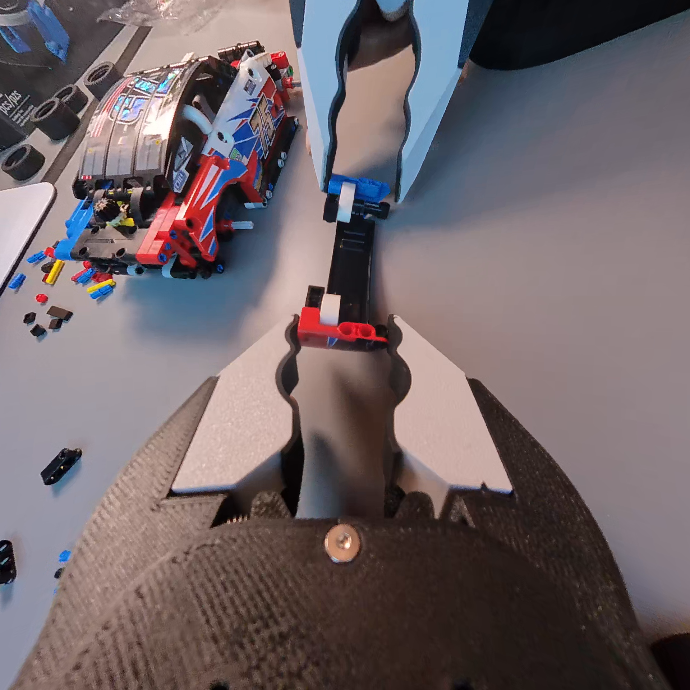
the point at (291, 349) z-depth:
0.11 m
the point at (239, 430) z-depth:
0.08 m
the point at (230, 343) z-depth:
0.19 m
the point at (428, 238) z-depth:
0.18 m
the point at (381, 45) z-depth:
0.18 m
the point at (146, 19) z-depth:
0.39 m
